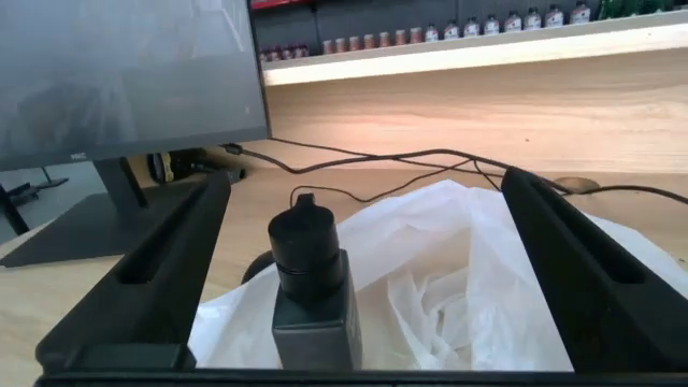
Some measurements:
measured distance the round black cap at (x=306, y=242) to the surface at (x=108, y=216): 18 in
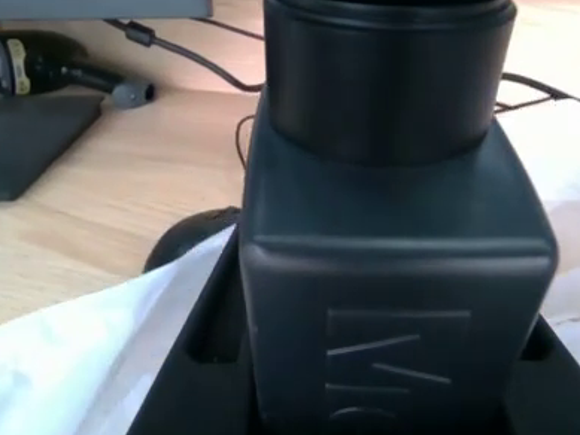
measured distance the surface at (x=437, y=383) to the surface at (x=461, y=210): 1 in
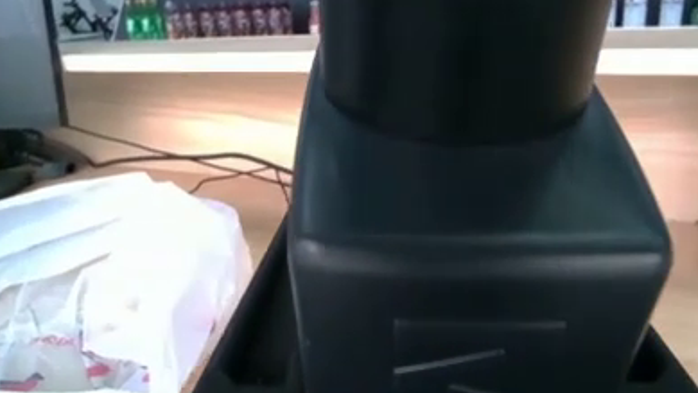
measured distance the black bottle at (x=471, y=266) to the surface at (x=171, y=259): 15 in
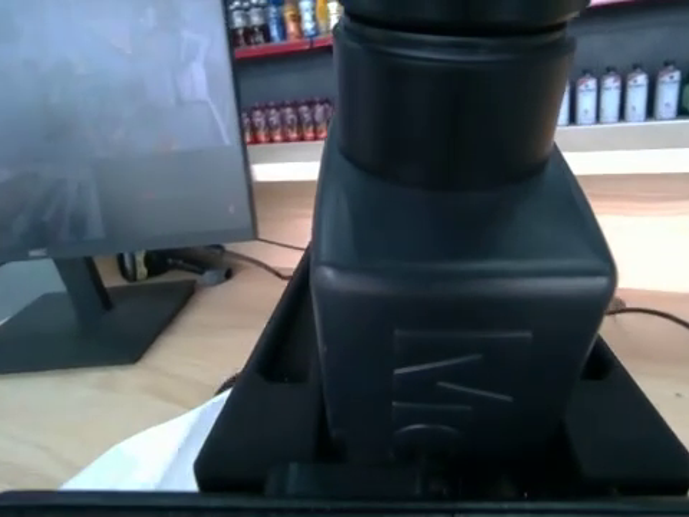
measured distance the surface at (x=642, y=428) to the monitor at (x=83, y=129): 23 in
